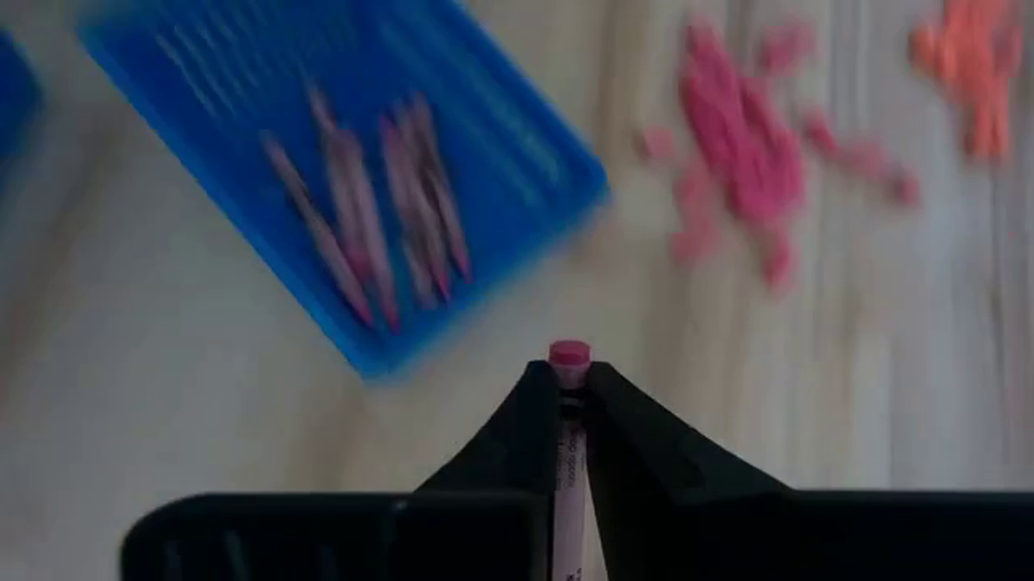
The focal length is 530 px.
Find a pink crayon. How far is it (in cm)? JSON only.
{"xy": [349, 288], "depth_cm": 21.5}
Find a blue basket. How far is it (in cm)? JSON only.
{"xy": [210, 63], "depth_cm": 20.6}
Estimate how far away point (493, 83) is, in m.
0.207
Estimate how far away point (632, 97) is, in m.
0.276
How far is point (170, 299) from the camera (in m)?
0.209
